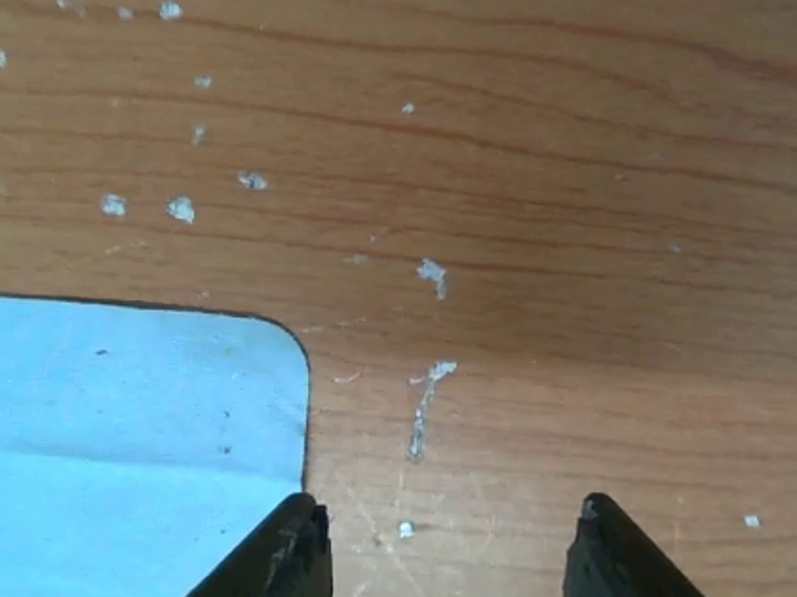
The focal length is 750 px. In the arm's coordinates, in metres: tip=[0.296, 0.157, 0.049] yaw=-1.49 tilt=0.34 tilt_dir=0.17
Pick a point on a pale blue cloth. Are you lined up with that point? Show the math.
Pale blue cloth: pixel (46, 462)
Going straight down, the gripper lands at: (456, 414)
Offset right in the picture: about -0.078 m
Offset up in the picture: about -0.010 m
Picture right, in the arm's axes = (cos(yaw), sin(yaw)) = (cos(-1.49), sin(-1.49)) = (0.081, -0.997)
Picture up, in the arm's axes = (-sin(yaw), cos(yaw)) = (0.997, 0.081)
Move = offset right * picture right + offset up * picture up = -0.078 * (0.081, -0.997) + (-0.010) * (0.997, 0.081) = (-0.016, 0.077) m
New position = tip + move = (0.296, 0.157) + (-0.016, 0.077) = (0.280, 0.234) m
Length of the move = sqrt((-0.016)^2 + 0.077^2) = 0.079 m
Lined up (within 0.02 m)? 0.079 >= 0.02, so no
